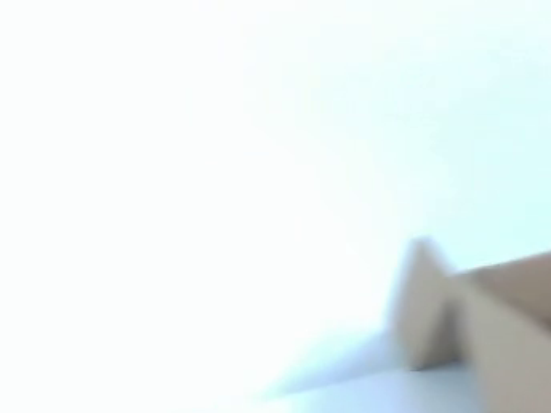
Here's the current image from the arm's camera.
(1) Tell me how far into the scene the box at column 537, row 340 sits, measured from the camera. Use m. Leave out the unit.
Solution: 0.477
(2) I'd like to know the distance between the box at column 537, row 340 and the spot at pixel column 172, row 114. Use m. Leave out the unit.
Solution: 0.323
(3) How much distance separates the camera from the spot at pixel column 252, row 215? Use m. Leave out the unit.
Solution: 0.735
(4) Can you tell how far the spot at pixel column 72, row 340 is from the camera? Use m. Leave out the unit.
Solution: 0.728
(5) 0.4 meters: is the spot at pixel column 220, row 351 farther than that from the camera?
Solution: Yep.
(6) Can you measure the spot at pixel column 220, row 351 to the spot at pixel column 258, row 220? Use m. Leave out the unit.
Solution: 0.113
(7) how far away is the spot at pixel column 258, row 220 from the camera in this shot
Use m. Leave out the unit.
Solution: 0.737
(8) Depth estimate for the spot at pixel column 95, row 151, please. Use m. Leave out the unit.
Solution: 0.683
